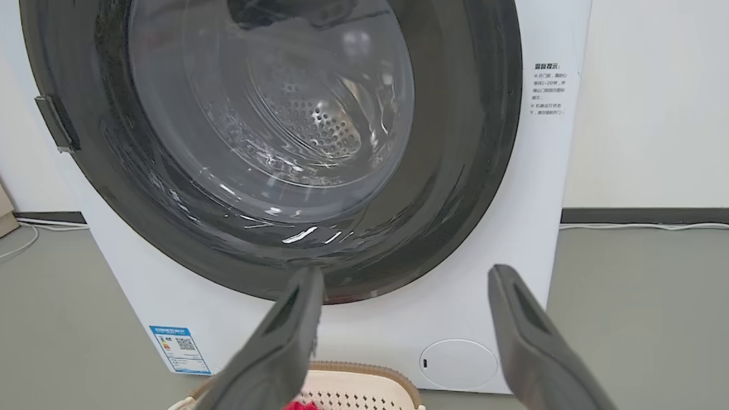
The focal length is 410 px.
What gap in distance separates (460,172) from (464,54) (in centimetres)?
11.4

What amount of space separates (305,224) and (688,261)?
2.850 feet

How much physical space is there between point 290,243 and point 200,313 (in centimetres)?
23.7

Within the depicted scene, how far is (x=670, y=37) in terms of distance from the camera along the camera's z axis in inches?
31.52

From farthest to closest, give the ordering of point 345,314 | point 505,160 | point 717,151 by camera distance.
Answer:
point 717,151 > point 345,314 > point 505,160

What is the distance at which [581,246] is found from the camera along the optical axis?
954 millimetres

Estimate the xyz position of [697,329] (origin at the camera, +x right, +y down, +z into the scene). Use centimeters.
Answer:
(61.3, 22.7, 67.6)

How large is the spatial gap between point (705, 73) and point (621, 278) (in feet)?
1.54

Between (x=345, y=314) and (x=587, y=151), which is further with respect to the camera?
(x=587, y=151)

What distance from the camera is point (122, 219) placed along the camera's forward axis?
0.56 metres

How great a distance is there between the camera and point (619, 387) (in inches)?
23.51

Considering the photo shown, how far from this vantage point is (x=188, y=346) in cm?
68.4

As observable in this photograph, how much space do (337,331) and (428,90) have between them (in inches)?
14.80

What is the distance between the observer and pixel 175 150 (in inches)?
21.08

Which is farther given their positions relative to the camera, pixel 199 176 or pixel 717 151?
pixel 717 151

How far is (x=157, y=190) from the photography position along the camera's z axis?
53.5 cm

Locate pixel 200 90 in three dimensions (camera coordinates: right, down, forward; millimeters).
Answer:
(-194, -136, 518)

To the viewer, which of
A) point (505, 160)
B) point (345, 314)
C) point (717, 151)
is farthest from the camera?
point (717, 151)

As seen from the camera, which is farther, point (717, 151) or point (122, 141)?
point (717, 151)

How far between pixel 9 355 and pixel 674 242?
151.9 cm

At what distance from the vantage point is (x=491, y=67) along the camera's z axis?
1.214 ft

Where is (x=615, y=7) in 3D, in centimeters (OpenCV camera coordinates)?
(50.2, -39.7, 80.4)

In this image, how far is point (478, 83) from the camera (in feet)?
1.25
